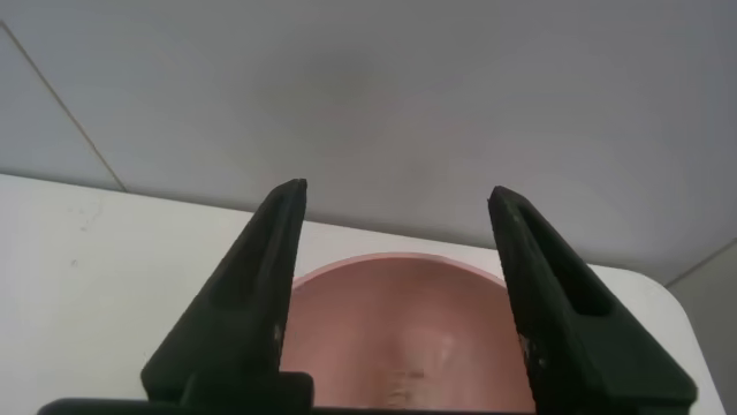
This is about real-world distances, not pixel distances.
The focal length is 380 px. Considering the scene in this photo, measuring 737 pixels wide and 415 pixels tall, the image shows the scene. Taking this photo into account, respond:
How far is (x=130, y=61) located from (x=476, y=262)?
0.739 feet

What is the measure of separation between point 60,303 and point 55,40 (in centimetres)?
14.4

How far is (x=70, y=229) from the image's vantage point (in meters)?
0.247

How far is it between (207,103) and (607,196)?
22.3cm

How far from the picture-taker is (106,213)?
25.5 cm

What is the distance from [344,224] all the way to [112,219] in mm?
159

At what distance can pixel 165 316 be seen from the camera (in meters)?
0.214

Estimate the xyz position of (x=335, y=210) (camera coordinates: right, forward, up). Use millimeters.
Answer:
(-20, 251, 1)

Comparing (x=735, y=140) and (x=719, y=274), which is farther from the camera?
(x=719, y=274)

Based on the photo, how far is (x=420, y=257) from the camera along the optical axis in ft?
0.541

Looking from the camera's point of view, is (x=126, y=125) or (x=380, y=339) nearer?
(x=380, y=339)

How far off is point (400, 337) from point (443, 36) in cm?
13.8

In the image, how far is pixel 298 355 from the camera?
164mm

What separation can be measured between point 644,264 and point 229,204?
0.287 metres

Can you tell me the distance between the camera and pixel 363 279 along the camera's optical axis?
0.171 metres

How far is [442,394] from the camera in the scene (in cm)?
18.1

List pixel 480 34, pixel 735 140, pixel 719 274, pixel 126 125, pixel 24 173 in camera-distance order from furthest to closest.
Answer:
1. pixel 24 173
2. pixel 719 274
3. pixel 126 125
4. pixel 735 140
5. pixel 480 34

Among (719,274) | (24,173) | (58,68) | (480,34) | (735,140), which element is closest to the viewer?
(480,34)

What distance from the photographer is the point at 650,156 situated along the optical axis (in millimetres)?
182

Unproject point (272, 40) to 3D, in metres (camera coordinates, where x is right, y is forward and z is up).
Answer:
(-0.041, 0.162, 0.074)

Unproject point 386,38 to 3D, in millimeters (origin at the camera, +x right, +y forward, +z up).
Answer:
(8, 154, 72)

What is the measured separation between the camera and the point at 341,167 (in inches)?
8.60

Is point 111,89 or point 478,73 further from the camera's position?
point 111,89
